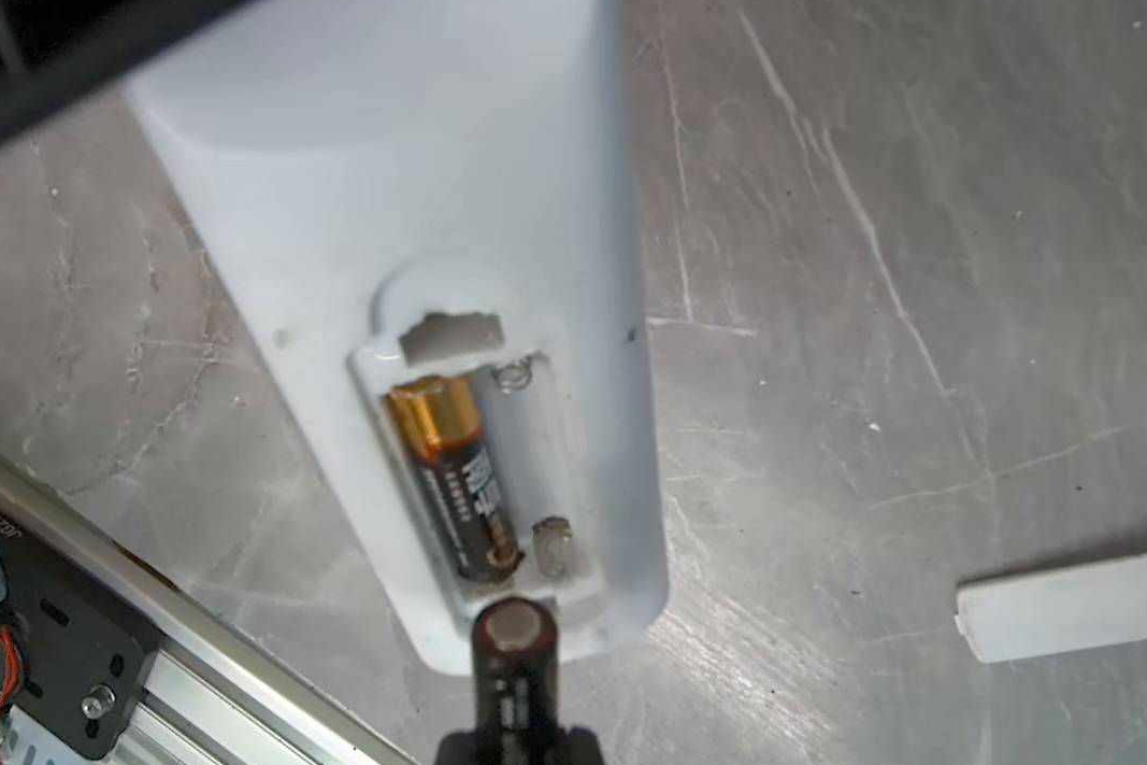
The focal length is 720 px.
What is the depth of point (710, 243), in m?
0.229
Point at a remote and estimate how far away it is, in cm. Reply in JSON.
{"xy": [425, 176], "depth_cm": 7.2}
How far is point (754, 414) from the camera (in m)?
0.236
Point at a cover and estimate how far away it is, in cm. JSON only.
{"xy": [1077, 607], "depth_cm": 21.6}
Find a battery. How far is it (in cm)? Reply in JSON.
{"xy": [513, 690], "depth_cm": 8.6}
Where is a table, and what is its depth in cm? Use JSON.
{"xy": [1097, 176], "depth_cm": 20.2}
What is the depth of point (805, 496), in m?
0.236
